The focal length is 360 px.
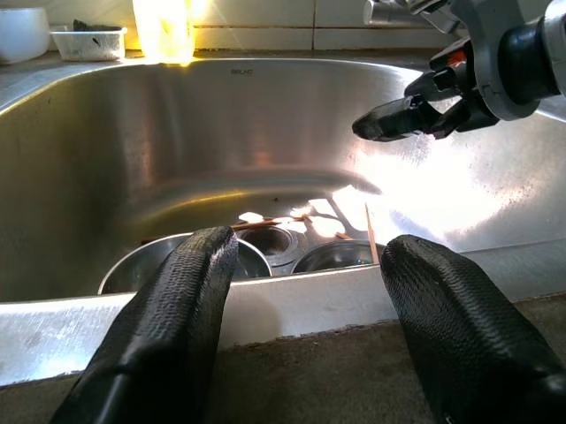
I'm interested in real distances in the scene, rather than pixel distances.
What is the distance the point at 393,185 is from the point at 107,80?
1.315 feet

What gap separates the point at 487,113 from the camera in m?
0.237

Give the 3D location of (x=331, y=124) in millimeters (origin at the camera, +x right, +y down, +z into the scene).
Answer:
(71, -138, 557)

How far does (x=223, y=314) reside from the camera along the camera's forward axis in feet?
0.328

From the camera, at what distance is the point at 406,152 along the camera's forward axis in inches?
19.35

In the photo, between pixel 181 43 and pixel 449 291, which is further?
pixel 181 43

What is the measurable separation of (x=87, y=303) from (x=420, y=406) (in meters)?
0.090

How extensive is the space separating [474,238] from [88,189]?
1.422 feet

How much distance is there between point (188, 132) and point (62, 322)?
46.4cm

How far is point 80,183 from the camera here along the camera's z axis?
1.295 ft

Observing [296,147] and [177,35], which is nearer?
[177,35]

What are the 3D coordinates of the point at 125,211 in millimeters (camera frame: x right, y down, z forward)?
(-210, -2, 473)

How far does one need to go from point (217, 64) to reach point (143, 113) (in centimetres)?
12.3

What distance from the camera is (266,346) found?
3.66 inches

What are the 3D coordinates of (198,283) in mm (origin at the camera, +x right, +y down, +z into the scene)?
(-17, 14, 72)

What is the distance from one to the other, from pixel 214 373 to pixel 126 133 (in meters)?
0.442

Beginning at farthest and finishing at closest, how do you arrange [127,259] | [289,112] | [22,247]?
[289,112], [127,259], [22,247]

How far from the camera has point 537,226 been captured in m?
0.317

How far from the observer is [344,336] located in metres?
0.097

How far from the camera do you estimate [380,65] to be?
50.4 cm

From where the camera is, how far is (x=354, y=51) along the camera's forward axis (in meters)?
0.581

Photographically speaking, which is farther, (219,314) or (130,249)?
(130,249)

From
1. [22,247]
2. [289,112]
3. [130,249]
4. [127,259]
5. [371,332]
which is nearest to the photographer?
[371,332]
